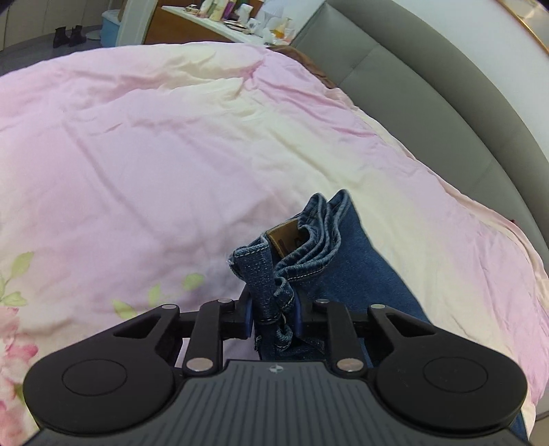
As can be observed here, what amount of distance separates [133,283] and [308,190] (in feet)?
0.80

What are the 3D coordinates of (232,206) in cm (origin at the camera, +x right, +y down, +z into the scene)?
(-4.8, -2.3, 26.5)

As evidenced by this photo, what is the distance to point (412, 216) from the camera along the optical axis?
453 mm

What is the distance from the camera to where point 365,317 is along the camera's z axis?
0.310 ft

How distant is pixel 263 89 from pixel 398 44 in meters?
0.79

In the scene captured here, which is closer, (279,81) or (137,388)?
(137,388)

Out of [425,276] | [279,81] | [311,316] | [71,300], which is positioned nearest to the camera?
[311,316]

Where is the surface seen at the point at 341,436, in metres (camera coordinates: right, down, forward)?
(0.013, 0.041, 0.038)

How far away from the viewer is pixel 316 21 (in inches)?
34.40

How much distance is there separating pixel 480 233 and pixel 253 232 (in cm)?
69.7

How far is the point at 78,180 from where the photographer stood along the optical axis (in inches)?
7.53

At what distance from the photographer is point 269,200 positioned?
0.30 metres

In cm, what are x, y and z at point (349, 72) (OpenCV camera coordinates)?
(29.4, -64.4, 89.2)

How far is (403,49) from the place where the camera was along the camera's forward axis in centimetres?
79.6

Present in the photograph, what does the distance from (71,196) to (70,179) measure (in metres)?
0.02

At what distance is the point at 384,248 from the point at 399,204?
0.476 ft

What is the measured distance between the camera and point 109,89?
0.878 feet

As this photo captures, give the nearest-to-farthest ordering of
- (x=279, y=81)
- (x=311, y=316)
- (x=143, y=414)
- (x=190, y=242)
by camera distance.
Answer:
(x=143, y=414), (x=311, y=316), (x=190, y=242), (x=279, y=81)

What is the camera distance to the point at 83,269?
15.9 centimetres

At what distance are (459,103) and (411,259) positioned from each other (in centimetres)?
89.1

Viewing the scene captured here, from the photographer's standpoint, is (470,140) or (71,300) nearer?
(71,300)

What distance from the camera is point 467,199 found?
2.307 feet

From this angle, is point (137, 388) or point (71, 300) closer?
point (137, 388)
